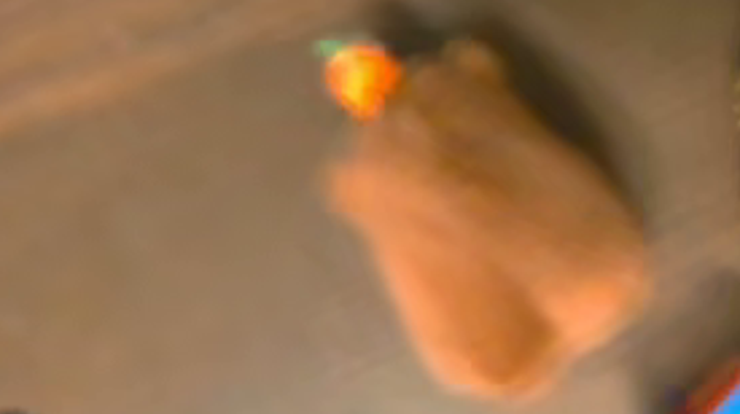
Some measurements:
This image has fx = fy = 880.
> Determine whether the spot at (410,369) or the spot at (561,297) is closer to the camera.
spot at (561,297)
> Checking: how far is the spot at (227,380) from my camera right now? Give it in inches. Just the number.
13.7
> Depth reading at the spot at (531,372)? Give it in inches. Just the number.
10.3
> which is nearer, the spot at (28,358) or the spot at (515,219)
spot at (515,219)
> How far from the spot at (561,297) is the spot at (28,358)? Give it in inches. Just the number.
8.9
> What's the depth of the spot at (448,1) in this frame? Give it in inches. Just the number.
13.5
> distance the spot at (448,1) and the spot at (531,372)
Give it in inches. Just the number.
6.1
